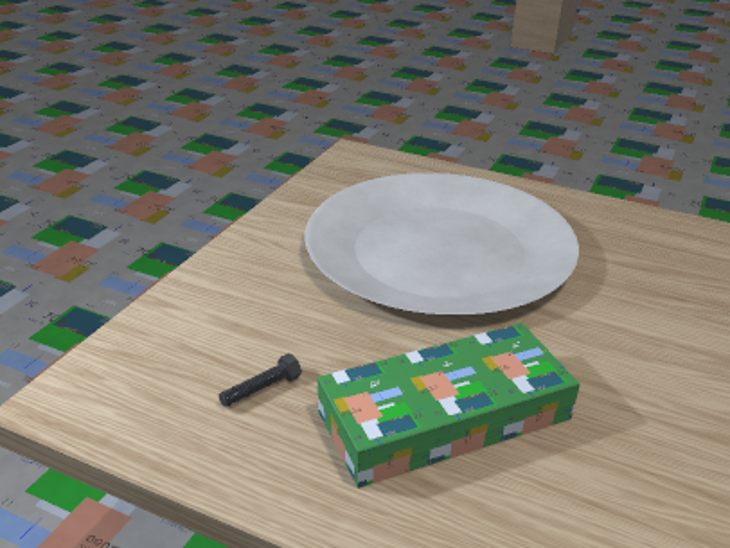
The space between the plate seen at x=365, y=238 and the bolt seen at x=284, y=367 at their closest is 9cm.
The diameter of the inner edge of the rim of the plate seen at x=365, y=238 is 26cm.
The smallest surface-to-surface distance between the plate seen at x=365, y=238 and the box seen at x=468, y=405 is 4cm.
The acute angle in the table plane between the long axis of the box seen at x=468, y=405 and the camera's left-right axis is 22 deg.
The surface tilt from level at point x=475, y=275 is 0 deg.
